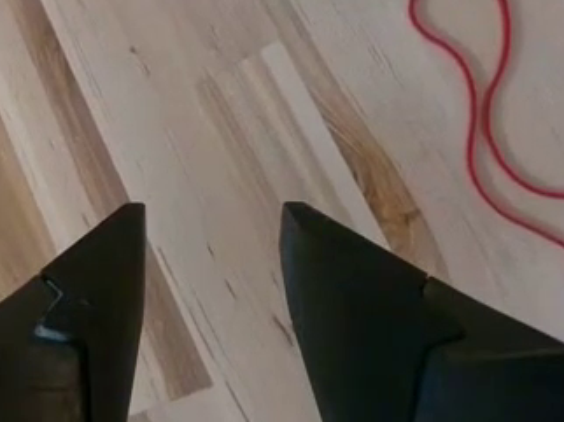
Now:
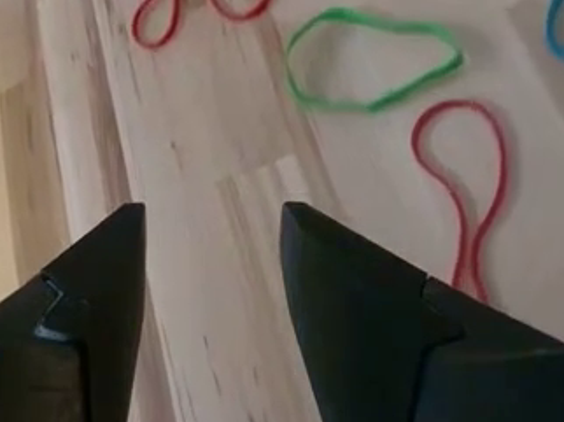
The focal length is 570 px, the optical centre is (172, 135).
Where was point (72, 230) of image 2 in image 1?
[25, 165]
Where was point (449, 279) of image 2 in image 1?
[463, 143]
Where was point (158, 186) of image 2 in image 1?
[124, 98]
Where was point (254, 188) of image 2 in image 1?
[239, 84]
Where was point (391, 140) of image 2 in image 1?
[385, 11]
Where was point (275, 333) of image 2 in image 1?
hidden
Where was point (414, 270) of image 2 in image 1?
on the gripper
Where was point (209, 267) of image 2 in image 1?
[202, 174]
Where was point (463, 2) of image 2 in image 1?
out of view
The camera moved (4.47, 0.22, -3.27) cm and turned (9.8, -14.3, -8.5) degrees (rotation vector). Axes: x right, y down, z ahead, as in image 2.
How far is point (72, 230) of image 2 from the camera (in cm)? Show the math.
In image 1: (25, 165)
Lens distortion: small
Corrected for the turn = (25, 165) rotated by (-9.8, 14.3, 8.5) degrees = (159, 251)
Disparity in x = 159 - 72 = 87 px
Pixels from centre = 159 - 172 = -13 px
Depth = (focal length × move right - pixels from centre × move ahead) / disparity = (570 × 4.47 - (-13) × (-3.27)) / 87 = (2547.9 - 42.51) / 87 = 2505.39 / 87 = 28.8 cm
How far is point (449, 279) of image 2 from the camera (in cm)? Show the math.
In image 1: (463, 143)
Lens distortion: small
Corrected for the turn = (463, 143) rotated by (-9.8, 14.3, 8.5) degrees = (671, 318)
Disparity in x = 671 - 449 = 222 px
Pixels from centre = 671 - 172 = 499 px
Depth = (focal length × move right - pixels from centre × move ahead) / disparity = (570 × 4.47 - 499 × (-3.27)) / 222 = (2547.9 - (-1631.73)) / 222 = 4179.63 / 222 = 18.8 cm
